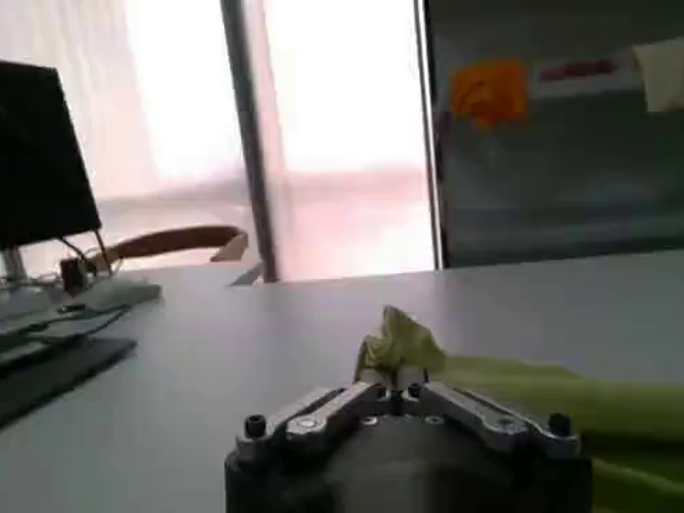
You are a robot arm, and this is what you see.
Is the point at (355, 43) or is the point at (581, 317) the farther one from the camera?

The point at (355, 43)

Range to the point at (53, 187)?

0.90 m

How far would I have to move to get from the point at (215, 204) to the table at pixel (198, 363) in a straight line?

1.62 m

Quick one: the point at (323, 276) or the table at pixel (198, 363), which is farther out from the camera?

The point at (323, 276)

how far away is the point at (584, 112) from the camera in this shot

1.42 m

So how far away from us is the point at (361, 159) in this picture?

1.79 m

